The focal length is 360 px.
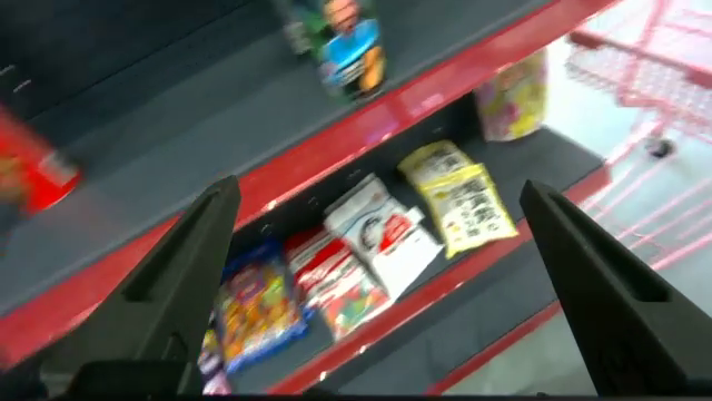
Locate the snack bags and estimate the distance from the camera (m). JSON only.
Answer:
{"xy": [367, 245], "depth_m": 0.730}

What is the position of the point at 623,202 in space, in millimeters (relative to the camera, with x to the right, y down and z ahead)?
(890, -17, 1207)

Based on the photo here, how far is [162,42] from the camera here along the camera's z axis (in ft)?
1.748

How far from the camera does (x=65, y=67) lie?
500 mm

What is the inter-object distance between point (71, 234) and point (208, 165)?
16.9cm

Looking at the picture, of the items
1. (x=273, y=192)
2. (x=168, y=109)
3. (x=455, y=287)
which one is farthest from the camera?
(x=455, y=287)

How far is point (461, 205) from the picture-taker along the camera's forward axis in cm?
74.6

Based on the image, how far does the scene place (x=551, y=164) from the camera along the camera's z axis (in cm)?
78.2

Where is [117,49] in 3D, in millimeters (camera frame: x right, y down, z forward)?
(-334, -222, 514)

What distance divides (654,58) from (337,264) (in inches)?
25.87

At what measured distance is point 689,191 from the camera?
3.851 ft

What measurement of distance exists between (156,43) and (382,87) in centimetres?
37.1

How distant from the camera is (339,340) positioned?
67.4 centimetres

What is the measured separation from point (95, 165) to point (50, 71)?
14.4 cm

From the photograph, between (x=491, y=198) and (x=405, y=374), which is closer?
(x=491, y=198)

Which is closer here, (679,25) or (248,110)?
(248,110)

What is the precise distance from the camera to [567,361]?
3.305ft

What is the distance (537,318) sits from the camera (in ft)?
3.258
